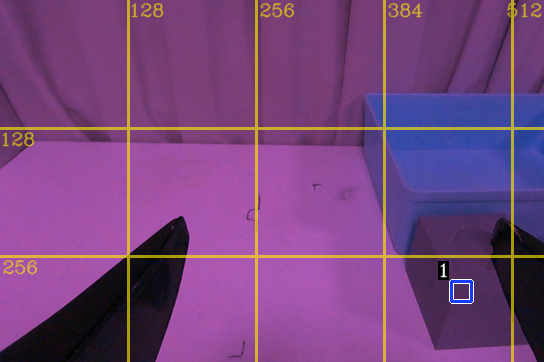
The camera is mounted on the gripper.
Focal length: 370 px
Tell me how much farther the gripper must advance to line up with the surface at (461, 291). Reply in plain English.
The fingertips would draw level with the surface at (461, 291) after a forward move of 0.12 metres.
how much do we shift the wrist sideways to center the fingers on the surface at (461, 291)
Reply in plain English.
The left/right displacement of the surface at (461, 291) relative to the tool tip is 0.12 metres to the right.
